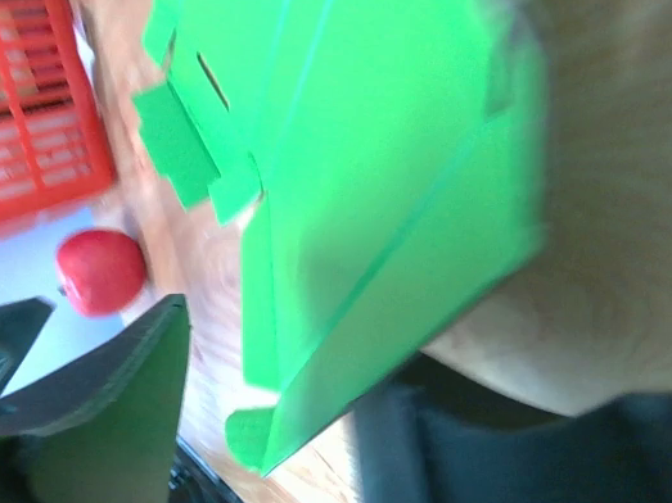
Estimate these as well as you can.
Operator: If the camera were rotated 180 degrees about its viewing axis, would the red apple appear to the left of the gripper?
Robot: no
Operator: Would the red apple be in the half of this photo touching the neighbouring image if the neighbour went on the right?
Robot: no
